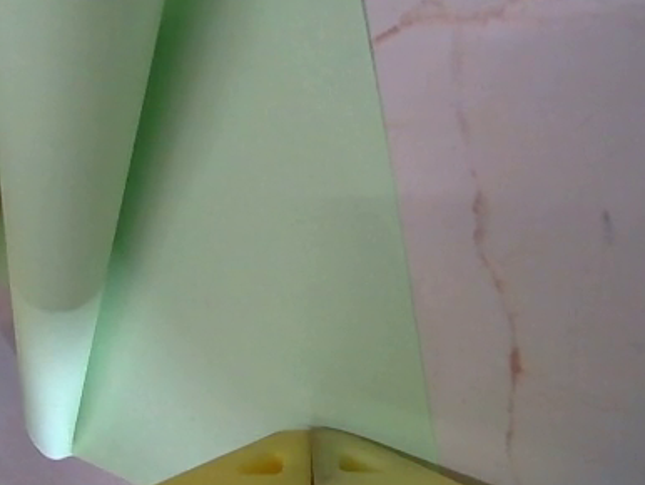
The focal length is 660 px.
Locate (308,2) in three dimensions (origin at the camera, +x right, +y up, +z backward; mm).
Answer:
(-1, 24, -65)

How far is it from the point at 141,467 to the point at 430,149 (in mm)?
104

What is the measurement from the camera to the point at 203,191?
0.289 ft

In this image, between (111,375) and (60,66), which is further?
(111,375)

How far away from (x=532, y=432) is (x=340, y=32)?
0.045m

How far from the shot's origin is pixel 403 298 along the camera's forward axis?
0.240 feet

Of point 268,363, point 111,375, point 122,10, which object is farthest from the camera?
point 111,375

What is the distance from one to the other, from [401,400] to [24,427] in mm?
140

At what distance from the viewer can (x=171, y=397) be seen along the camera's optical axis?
11.6cm

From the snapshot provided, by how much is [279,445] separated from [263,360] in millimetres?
14

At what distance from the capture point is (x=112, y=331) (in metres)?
0.120

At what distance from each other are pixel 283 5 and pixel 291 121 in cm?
1.2

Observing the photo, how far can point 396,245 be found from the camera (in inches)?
2.78

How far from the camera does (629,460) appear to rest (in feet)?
0.208

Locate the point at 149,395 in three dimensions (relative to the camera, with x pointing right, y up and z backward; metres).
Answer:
(-0.032, -0.028, -0.121)

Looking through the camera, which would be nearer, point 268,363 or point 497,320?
point 497,320

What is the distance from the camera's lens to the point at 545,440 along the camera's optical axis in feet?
0.225

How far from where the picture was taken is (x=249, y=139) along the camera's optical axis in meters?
0.078

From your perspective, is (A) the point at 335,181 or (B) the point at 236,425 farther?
(B) the point at 236,425

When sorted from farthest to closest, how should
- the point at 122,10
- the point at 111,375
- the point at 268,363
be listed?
the point at 111,375 → the point at 268,363 → the point at 122,10

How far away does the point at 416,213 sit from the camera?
6.7cm

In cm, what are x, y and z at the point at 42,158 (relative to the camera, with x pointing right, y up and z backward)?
(-3.4, 1.0, -7.8)

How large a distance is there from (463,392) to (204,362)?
0.153 feet
